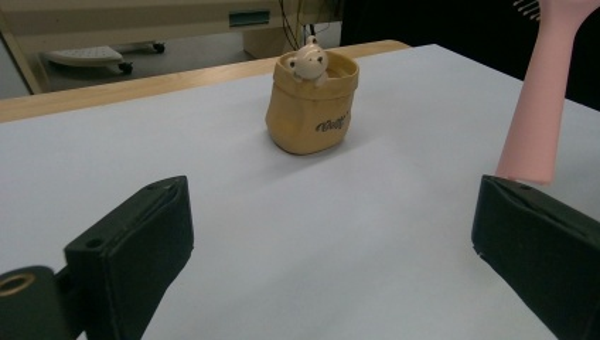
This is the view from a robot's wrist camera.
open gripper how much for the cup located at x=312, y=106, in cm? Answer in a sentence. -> The true width of the cup located at x=312, y=106 is 7.5cm.
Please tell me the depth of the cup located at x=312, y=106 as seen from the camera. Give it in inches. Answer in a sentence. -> The distance between the lens and the cup located at x=312, y=106 is 10.5in.
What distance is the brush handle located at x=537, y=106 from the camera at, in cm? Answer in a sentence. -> Seen from the camera, the brush handle located at x=537, y=106 lies at a depth of 18.6cm.
